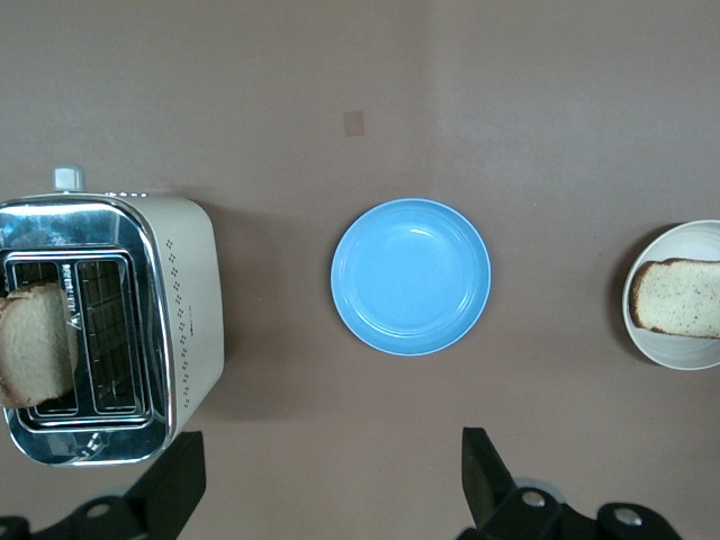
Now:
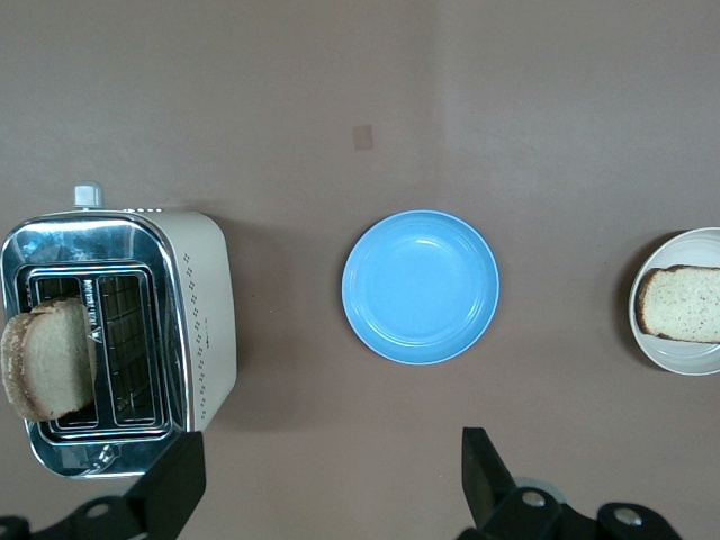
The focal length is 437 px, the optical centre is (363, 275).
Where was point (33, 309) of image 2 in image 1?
[9, 294]
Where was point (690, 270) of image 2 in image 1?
[685, 263]
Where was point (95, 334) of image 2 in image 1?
[74, 320]
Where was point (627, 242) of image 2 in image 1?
[622, 234]
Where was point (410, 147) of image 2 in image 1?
[402, 134]
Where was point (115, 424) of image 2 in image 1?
[95, 412]
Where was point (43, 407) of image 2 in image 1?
[19, 394]
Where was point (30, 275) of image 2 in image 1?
[7, 259]
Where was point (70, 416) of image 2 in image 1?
[49, 403]
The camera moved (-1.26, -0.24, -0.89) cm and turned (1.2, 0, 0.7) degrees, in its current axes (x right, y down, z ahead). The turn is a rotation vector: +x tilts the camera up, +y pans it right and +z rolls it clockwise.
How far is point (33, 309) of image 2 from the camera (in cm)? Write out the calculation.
Match in image 1: (9, 294)
Lens distortion: small
Without the rotation = (9, 294) rotated by (-1.2, 0, -0.7) degrees = (9, 308)
Parallax in x = 9 − 33 = -24 px
Pixels from centre = 9 − 363 = -354 px
Depth = (focal length × move right − pixels from centre × move ahead) / parallax = (437 × (-1.26) − (-354) × (-0.89)) / (-24) = (-550.62 − 315.06) / (-24) = -865.68 / (-24) = 36.1 cm
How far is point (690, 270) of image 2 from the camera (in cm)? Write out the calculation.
Match in image 1: (685, 263)
Lens distortion: small
Without the rotation = (685, 263) rotated by (-1.2, 0, -0.7) degrees = (685, 268)
Parallax in x = 685 − 690 = -5 px, too small to triangulate
Depth ≈ 56.4 cm
